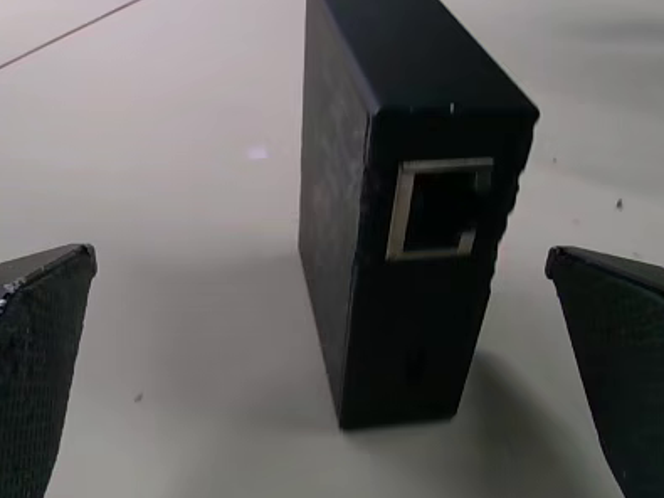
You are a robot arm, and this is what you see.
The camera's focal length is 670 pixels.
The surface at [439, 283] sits 9.4 cm from the camera.
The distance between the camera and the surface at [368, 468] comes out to 10.7 cm.
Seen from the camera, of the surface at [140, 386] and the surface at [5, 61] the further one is the surface at [5, 61].
